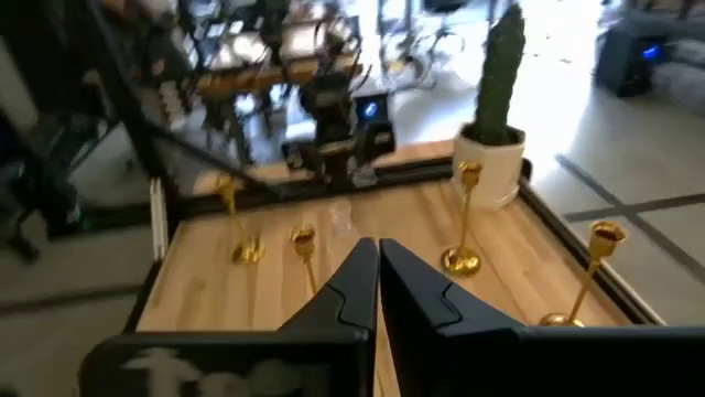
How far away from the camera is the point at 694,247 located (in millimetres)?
1671

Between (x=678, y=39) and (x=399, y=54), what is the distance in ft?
7.323

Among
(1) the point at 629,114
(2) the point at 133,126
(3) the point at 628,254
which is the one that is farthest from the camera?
(1) the point at 629,114

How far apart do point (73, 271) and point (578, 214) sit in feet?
9.126

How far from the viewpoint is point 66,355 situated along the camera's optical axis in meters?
1.514

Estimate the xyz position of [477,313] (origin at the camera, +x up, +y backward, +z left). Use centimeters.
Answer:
(-2.1, -6.3, -2.2)

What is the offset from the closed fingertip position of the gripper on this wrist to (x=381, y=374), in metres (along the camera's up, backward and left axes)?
(-0.215, -0.361, -0.030)

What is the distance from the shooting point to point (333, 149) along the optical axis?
1.893 ft

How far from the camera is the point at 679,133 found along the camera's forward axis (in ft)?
8.057

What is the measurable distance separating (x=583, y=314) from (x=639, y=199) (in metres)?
1.958

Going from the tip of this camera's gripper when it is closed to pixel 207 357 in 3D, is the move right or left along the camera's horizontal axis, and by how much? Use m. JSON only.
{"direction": "left", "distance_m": 0.024}

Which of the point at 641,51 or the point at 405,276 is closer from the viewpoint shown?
the point at 405,276

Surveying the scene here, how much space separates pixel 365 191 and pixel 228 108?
1.154 meters

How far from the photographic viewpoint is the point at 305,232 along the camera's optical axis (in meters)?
0.427

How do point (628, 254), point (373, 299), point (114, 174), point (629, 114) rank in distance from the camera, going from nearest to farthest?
point (373, 299) < point (628, 254) < point (114, 174) < point (629, 114)

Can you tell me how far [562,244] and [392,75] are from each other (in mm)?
3163

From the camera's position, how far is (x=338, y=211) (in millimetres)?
757

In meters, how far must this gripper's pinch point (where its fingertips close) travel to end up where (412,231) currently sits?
0.592

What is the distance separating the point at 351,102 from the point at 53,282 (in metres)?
2.146

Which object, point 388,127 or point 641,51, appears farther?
point 641,51

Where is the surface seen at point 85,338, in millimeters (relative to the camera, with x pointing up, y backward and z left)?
(-628, -1578, 1183)

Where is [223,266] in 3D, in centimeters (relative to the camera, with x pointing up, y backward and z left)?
(-12.8, -66.3, 23.7)

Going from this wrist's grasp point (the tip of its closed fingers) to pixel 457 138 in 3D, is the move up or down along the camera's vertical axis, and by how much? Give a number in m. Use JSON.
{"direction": "up", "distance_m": 0.131}

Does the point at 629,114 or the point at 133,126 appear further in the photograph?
the point at 629,114

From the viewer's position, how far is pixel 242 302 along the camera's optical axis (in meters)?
0.591

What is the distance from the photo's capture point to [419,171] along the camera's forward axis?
82.5 cm

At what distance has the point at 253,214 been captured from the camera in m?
0.784
